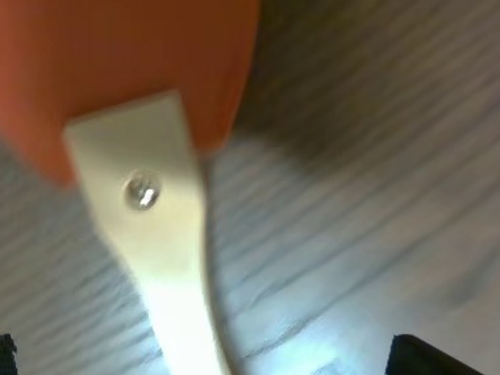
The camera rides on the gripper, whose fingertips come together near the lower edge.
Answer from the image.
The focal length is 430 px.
> What left-right and up-down translation of the end effector aligns it with the cream handle, leaving depth alone?
(1) 1.8 cm to the left / 3.4 cm up
(2) 1.8 cm to the left / 3.4 cm down
1
> remaining TCP advance to the cream handle?
(1) 2.4 cm
(2) 8.1 cm
(3) 4.4 cm
(4) 1.3 cm
3
